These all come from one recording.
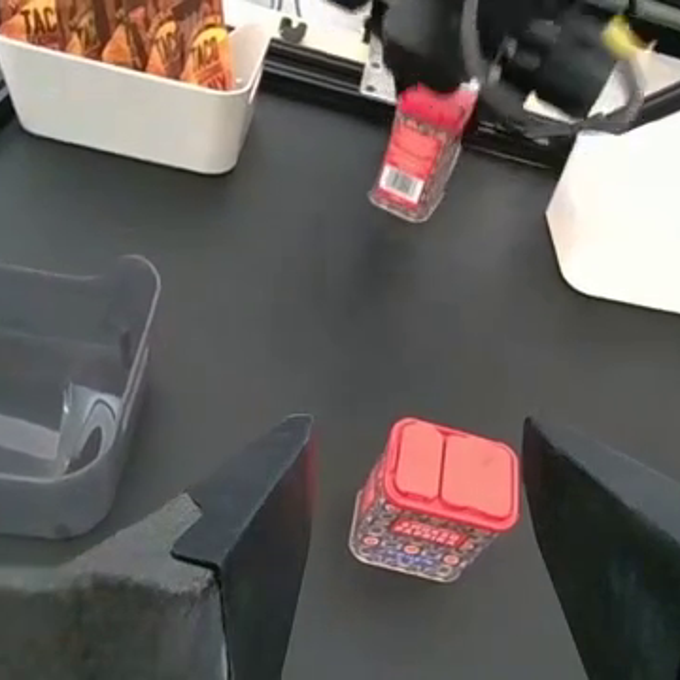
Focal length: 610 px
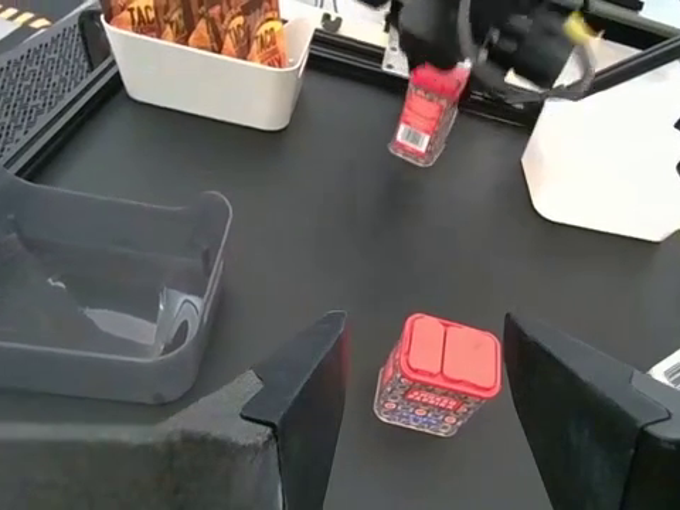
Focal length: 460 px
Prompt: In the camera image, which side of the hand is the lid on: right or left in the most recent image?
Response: Right

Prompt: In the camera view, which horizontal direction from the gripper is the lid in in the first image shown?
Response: Right

